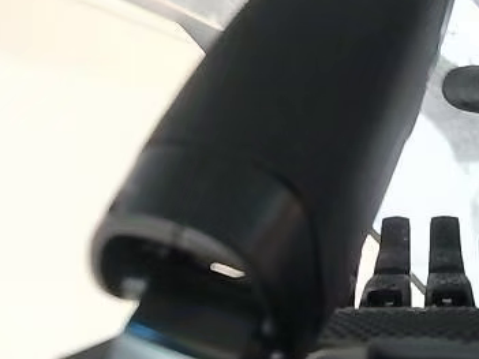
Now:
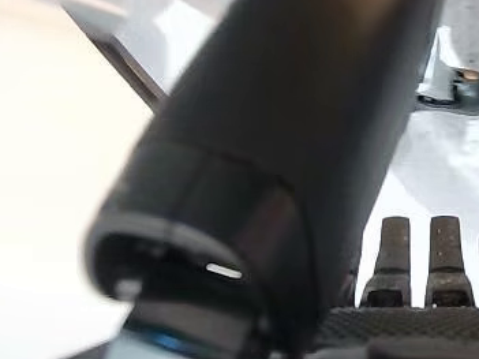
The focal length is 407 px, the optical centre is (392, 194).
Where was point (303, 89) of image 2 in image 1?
on the gripper
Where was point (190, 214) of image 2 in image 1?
on the gripper
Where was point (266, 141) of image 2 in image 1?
on the gripper
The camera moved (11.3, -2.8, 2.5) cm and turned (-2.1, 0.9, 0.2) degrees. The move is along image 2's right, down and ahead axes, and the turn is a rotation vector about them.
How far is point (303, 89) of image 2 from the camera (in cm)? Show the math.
Same point in image 1: it moves with the camera, so can't triangulate
Estimated depth ≈ 5.8 cm
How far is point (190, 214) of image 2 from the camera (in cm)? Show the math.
Same point in image 1: it moves with the camera, so can't triangulate
Estimated depth ≈ 4.9 cm
